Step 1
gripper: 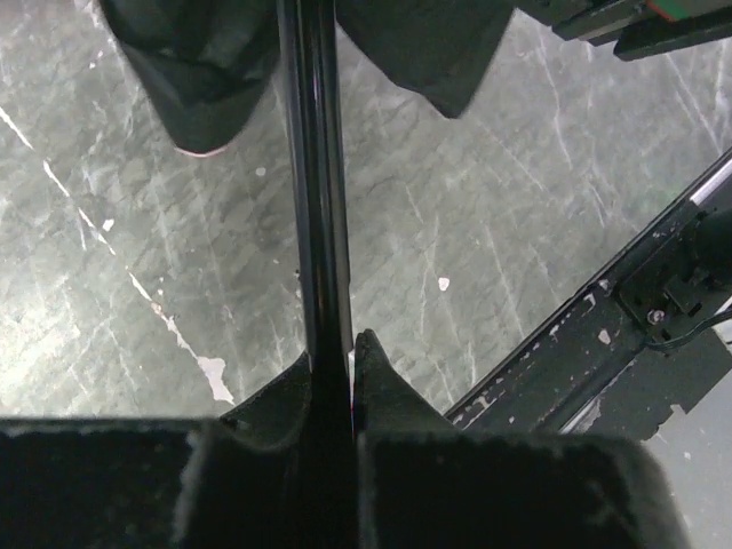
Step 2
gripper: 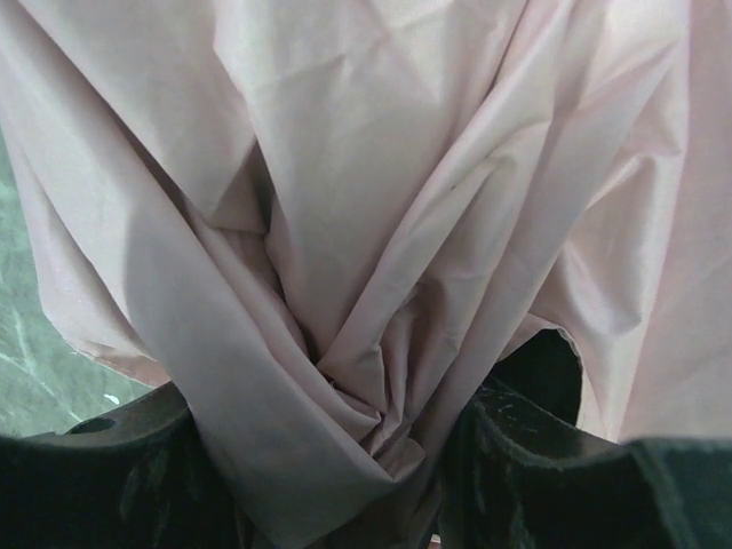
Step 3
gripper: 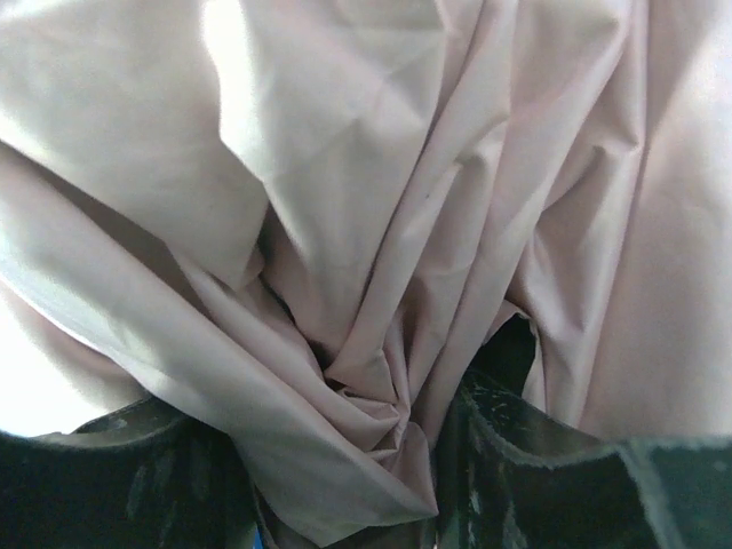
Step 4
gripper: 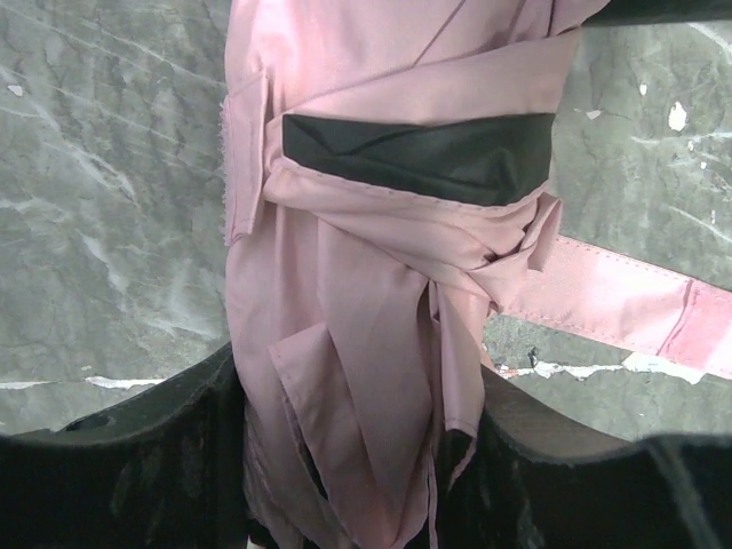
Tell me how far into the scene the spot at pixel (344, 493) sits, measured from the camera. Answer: 0.089 meters
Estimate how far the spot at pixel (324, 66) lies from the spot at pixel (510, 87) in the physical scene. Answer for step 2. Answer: 0.032 meters
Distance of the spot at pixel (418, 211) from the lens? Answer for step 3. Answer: 0.088 meters
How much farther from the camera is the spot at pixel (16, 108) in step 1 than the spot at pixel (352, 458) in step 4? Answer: 0.262 meters
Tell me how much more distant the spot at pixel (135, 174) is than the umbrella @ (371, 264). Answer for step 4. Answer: 0.056 meters
